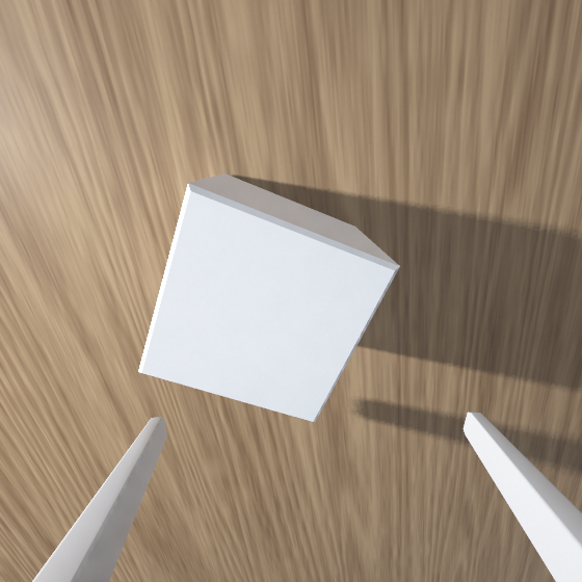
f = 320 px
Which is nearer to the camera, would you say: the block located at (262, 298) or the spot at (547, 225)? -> the block located at (262, 298)
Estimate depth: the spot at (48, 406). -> 14.6 centimeters
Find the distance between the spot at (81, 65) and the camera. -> 9.8 centimeters
